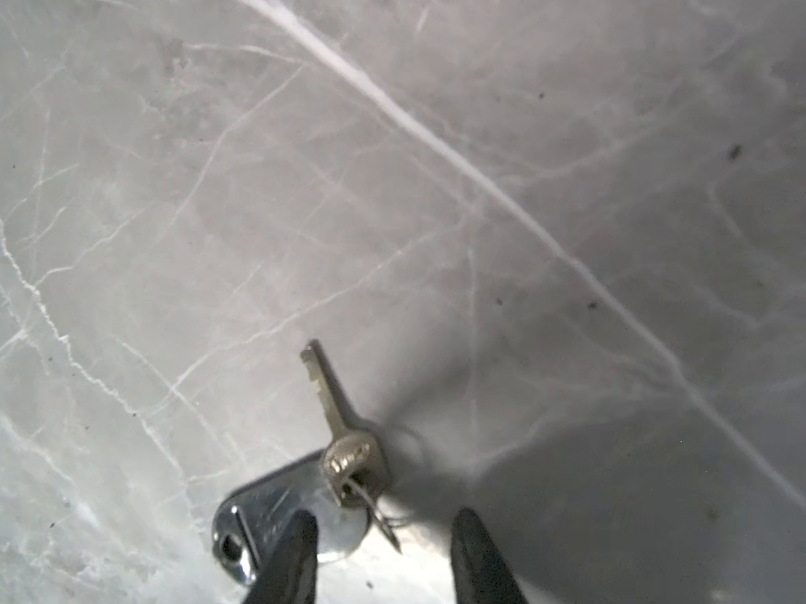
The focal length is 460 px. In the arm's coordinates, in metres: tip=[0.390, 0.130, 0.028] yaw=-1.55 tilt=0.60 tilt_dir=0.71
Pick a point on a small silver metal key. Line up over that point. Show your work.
Small silver metal key: at (356, 470)
Where the gripper would land: (375, 533)
Error right in the image ~ -0.008 m
Error up in the image ~ 0.007 m
Image right, in the arm's axes = (cos(yaw), sin(yaw)) = (cos(-1.55), sin(-1.55)) = (0.021, -1.000)
Image up, in the arm's axes = (-sin(yaw), cos(yaw)) = (1.000, 0.021)
Move = error right * image right + error up * image up = -0.008 * (0.021, -1.000) + 0.007 * (1.000, 0.021) = (0.007, 0.008) m
Goal = tip + move = (0.390, 0.130) + (0.007, 0.008) = (0.397, 0.138) m
Length of the move = sqrt(0.007**2 + 0.008**2) = 0.011 m
Lined up before moving (within 0.02 m)? 0.011 < 0.02, so yes
